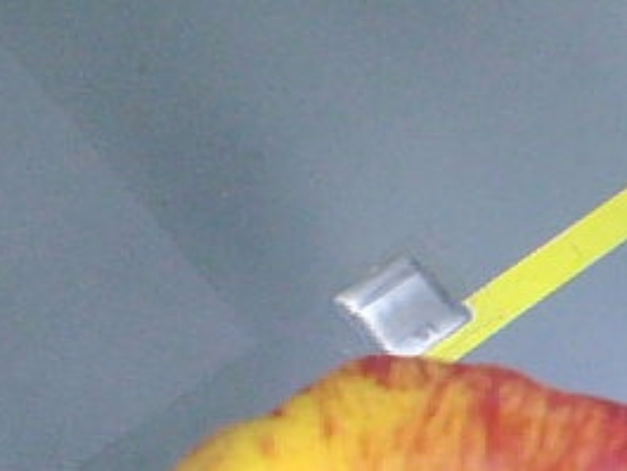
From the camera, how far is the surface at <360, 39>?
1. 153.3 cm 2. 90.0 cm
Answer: 1
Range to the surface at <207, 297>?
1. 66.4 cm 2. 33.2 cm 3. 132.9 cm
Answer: 3
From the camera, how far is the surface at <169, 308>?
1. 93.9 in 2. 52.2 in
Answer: 2
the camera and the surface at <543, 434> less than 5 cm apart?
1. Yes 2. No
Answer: 2
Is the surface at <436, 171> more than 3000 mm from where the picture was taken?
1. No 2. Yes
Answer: 1
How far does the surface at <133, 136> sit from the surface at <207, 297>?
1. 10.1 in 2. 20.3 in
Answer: 1
